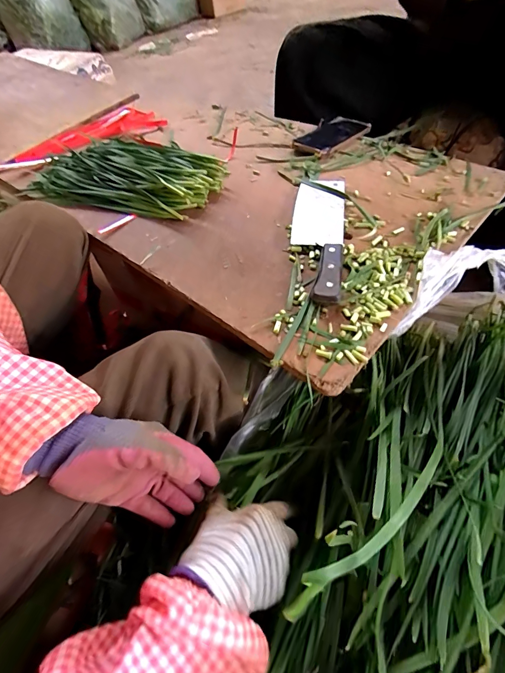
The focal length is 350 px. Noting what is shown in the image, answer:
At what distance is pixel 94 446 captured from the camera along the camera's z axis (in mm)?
274

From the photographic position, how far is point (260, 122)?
2.519 feet

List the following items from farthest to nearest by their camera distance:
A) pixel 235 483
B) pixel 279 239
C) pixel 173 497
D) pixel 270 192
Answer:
pixel 270 192 → pixel 279 239 → pixel 235 483 → pixel 173 497

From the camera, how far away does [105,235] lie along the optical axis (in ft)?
1.702

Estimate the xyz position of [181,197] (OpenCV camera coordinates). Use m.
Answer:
(-0.106, -0.209, 0.525)

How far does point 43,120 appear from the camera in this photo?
815 millimetres

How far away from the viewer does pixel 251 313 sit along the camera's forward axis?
39.5cm

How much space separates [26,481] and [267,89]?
228.3 centimetres

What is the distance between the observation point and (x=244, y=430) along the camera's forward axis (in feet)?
1.298

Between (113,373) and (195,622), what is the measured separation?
0.227 meters

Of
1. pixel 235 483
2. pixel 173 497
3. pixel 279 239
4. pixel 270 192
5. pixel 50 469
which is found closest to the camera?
pixel 50 469

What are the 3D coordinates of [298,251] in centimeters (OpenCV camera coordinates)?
(6.0, -11.1, 45.7)

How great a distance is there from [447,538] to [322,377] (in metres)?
0.171

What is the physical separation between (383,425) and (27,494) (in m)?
0.342

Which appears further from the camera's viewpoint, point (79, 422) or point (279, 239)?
point (279, 239)

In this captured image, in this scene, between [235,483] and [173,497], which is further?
[235,483]

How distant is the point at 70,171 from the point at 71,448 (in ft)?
1.792

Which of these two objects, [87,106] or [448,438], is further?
[87,106]

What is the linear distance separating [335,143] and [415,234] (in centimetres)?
28.0

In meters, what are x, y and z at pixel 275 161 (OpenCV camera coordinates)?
(0.040, -0.314, 0.627)

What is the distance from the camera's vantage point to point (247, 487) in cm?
39.1

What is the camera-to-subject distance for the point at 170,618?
0.243 metres

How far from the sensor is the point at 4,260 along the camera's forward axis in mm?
447
